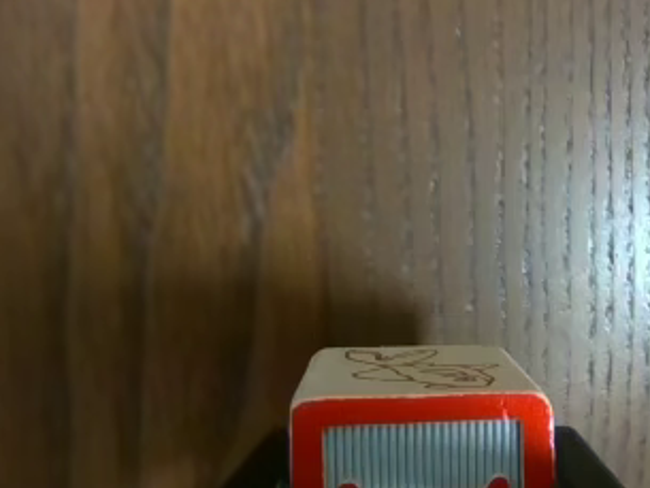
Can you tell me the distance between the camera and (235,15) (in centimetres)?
11.0

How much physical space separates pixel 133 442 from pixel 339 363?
4.6cm

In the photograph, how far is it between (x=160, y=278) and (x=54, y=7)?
45mm

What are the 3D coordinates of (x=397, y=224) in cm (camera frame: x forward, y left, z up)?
(11.7, -1.2, 0.3)

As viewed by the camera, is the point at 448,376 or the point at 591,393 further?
the point at 591,393

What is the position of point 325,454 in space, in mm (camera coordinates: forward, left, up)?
(77, 0, -23)

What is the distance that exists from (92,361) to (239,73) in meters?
0.05

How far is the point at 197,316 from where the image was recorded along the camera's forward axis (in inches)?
4.73

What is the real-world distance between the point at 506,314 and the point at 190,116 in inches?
2.47

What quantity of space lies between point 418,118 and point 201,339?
52 mm

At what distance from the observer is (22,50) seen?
11.2 centimetres

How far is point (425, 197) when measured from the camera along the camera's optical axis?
116 millimetres

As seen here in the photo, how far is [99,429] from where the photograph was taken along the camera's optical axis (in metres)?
0.12

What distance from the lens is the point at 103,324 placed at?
12.1cm

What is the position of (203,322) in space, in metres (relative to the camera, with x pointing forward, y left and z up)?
(0.120, 0.020, -0.013)

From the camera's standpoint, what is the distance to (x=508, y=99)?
112mm

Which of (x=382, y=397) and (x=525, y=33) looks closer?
(x=382, y=397)

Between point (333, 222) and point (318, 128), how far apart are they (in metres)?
0.02

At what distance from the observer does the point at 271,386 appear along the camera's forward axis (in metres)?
0.12

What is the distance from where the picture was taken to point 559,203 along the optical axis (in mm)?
116
